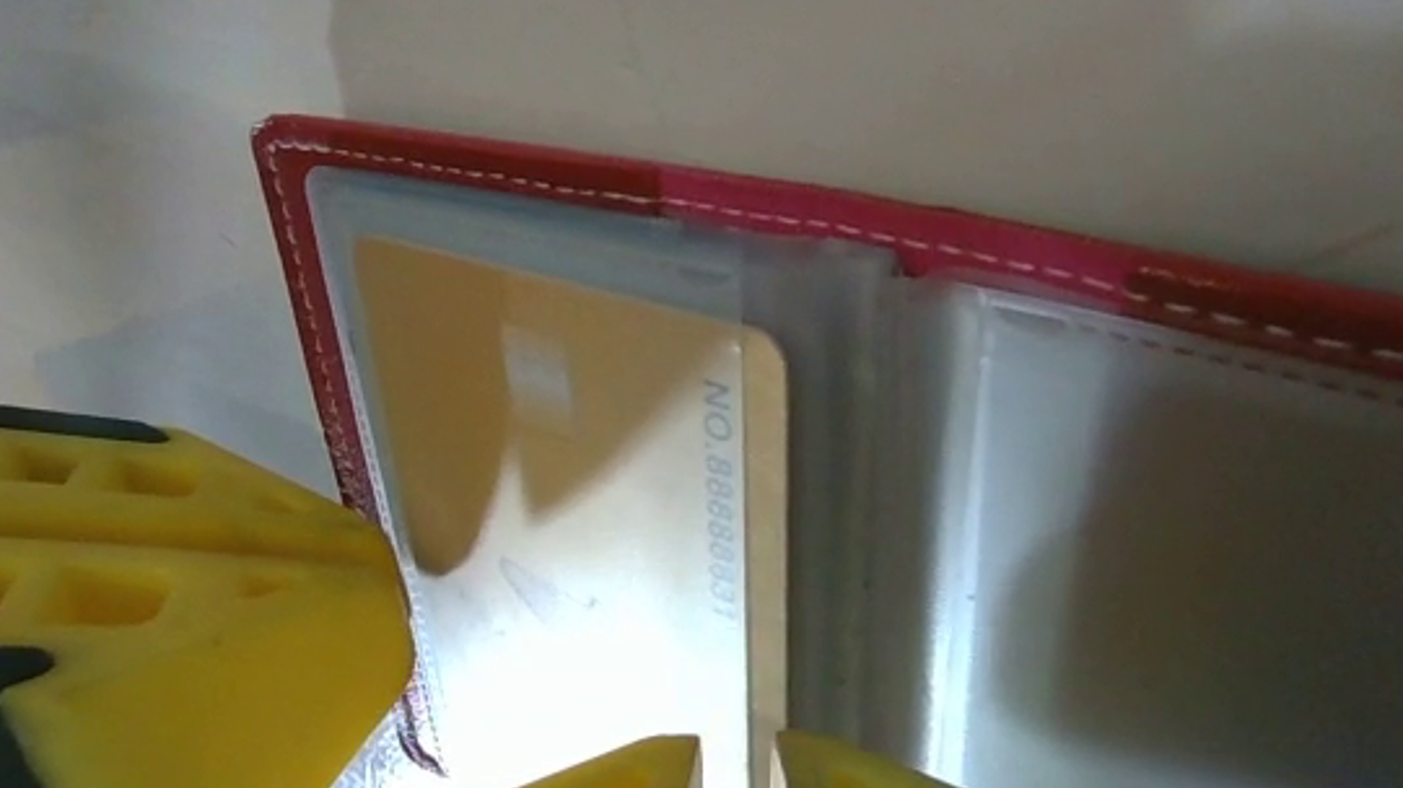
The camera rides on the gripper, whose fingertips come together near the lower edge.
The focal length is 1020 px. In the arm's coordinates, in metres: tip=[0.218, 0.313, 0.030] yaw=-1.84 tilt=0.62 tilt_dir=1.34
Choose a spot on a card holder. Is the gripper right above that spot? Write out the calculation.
Card holder: at (1157, 548)
Going straight down, the gripper lands at: (769, 750)
Error right in the image ≈ 0.028 m
Error up in the image ≈ 0.031 m
Image right, in the arm's axes = (cos(yaw), sin(yaw)) = (cos(-1.84), sin(-1.84)) = (-0.266, -0.964)
Image up, in the arm's axes = (-sin(yaw), cos(yaw)) = (0.964, -0.266)
Move = error right × image right + error up × image up = 0.028 × (-0.266, -0.964) + 0.031 × (0.964, -0.266) = (0.022, -0.035) m
New position = tip + move = (0.218, 0.313) + (0.022, -0.035) = (0.240, 0.278) m
Length of the move = √(0.022² + (-0.035)²) = 0.041 m
Lined up (within 0.02 m)? 0.041 ≥ 0.02, so no
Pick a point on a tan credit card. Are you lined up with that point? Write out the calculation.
Tan credit card: at (587, 439)
Going straight down, the gripper lands at: (769, 750)
Error right in the image ≈ -0.021 m
Error up in the image ≈ 0.027 m
Image right, in the arm's axes = (cos(yaw), sin(yaw)) = (cos(-1.84), sin(-1.84)) = (-0.266, -0.964)
Image up, in the arm's axes = (-sin(yaw), cos(yaw)) = (0.964, -0.266)
Move = error right × image right + error up × image up = -0.021 × (-0.266, -0.964) + 0.027 × (0.964, -0.266) = (0.032, 0.013) m
New position = tip + move = (0.218, 0.313) + (0.032, 0.013) = (0.250, 0.326) m
Length of the move = √(0.032² + 0.013²) = 0.035 m
Lined up (within 0.02 m)? 0.035 ≥ 0.02, so no
